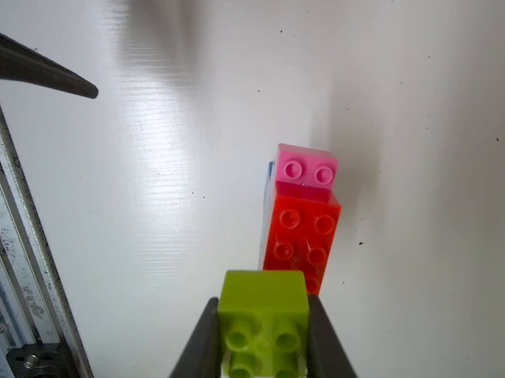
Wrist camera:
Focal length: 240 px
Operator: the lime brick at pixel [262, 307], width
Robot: 2.9 centimeters
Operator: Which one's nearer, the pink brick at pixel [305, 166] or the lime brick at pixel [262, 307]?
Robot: the lime brick
